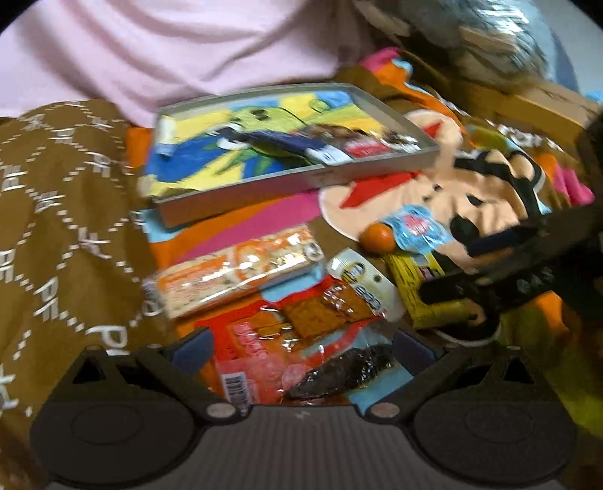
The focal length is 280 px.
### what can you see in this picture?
there's a tray with a colourful cartoon picture and some packets in it, more wrapped snacks lying on a printed blanket, a pink cloth behind, and black gripper parts up close.

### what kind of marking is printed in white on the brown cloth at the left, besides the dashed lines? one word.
letters

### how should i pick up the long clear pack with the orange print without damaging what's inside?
grip it gently around the middle and don't squeeze hard, since the contents could get crushed.

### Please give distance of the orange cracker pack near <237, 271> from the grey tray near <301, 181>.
12.7 centimetres

